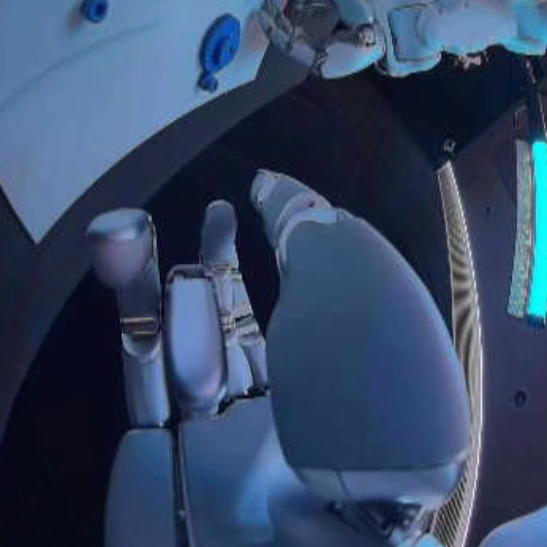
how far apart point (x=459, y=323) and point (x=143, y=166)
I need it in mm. ~2254mm
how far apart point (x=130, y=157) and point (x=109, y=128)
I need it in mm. ~74mm
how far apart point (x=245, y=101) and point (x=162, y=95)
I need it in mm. ~266mm
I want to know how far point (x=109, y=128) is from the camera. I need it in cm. It's 14.3cm away.
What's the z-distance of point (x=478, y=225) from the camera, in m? 1.512m from the camera.
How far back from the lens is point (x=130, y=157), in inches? Close to 8.4in.
